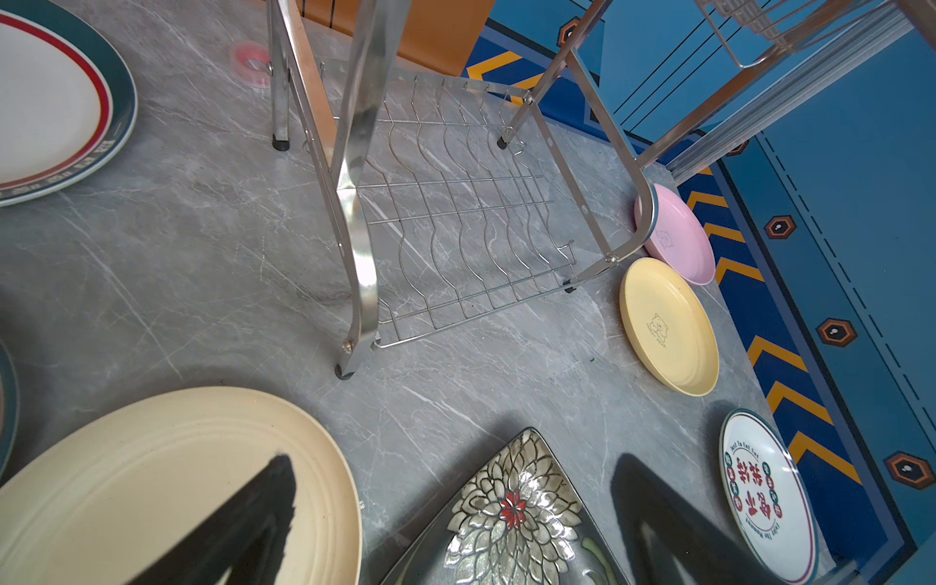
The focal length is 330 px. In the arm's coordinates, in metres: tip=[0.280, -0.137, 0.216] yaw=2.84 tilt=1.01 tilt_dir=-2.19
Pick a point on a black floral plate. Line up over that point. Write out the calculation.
Black floral plate: at (515, 531)
Spot straight below the gripper: (341, 470)
Offset right in the image ~ 0.165 m
Offset up in the image ~ -0.049 m
Image right, in the arm's axes = (cos(yaw), sin(yaw)) = (cos(2.84), sin(2.84)) = (-0.955, 0.297)
Image up, in the arm's axes = (-sin(yaw), cos(yaw)) = (-0.297, -0.955)
Move = offset right * image right + offset up * image up = 0.165 * (-0.955, 0.297) + (-0.049) * (-0.297, -0.955) = (-0.143, 0.096) m
New position = tip + move = (0.280, -0.137) + (-0.143, 0.096) = (0.137, -0.041) m
Distance to move = sqrt((-0.143)**2 + 0.096**2) = 0.172 m
Already lined up (within 0.02 m)? 0.172 >= 0.02, so no
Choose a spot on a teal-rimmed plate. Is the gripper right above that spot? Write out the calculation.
Teal-rimmed plate: at (66, 90)
Spot straight below the gripper: (341, 470)
Offset right in the image ~ -0.248 m
Offset up in the image ~ 0.257 m
Image right, in the arm's axes = (cos(yaw), sin(yaw)) = (cos(2.84), sin(2.84)) = (-0.955, 0.297)
Image up, in the arm's axes = (-sin(yaw), cos(yaw)) = (-0.297, -0.955)
Move = offset right * image right + offset up * image up = -0.248 * (-0.955, 0.297) + 0.257 * (-0.297, -0.955) = (0.161, -0.319) m
New position = tip + move = (0.280, -0.137) + (0.161, -0.319) = (0.441, -0.456) m
Distance to move = sqrt(0.161**2 + (-0.319)**2) = 0.357 m
Lined up (within 0.02 m)? 0.357 >= 0.02, so no
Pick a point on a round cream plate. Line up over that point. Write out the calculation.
Round cream plate: at (99, 506)
Spot straight below the gripper: (341, 470)
Offset right in the image ~ -0.134 m
Offset up in the image ~ -0.017 m
Image right, in the arm's axes = (cos(yaw), sin(yaw)) = (cos(2.84), sin(2.84)) = (-0.955, 0.297)
Image up, in the arm's axes = (-sin(yaw), cos(yaw)) = (-0.297, -0.955)
Move = offset right * image right + offset up * image up = -0.134 * (-0.955, 0.297) + (-0.017) * (-0.297, -0.955) = (0.133, -0.024) m
New position = tip + move = (0.280, -0.137) + (0.133, -0.024) = (0.413, -0.161) m
Distance to move = sqrt(0.133**2 + (-0.024)**2) = 0.135 m
Already lined up (within 0.02 m)? 0.135 >= 0.02, so no
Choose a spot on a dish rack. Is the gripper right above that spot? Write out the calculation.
Dish rack: at (430, 179)
Spot straight below the gripper: (341, 470)
Offset right in the image ~ 0.068 m
Offset up in the image ~ 0.302 m
Image right, in the arm's axes = (cos(yaw), sin(yaw)) = (cos(2.84), sin(2.84)) = (-0.955, 0.297)
Image up, in the arm's axes = (-sin(yaw), cos(yaw)) = (-0.297, -0.955)
Move = offset right * image right + offset up * image up = 0.068 * (-0.955, 0.297) + 0.302 * (-0.297, -0.955) = (-0.155, -0.268) m
New position = tip + move = (0.280, -0.137) + (-0.155, -0.268) = (0.125, -0.405) m
Distance to move = sqrt((-0.155)**2 + (-0.268)**2) = 0.310 m
Lined up (within 0.02 m)? 0.310 >= 0.02, so no
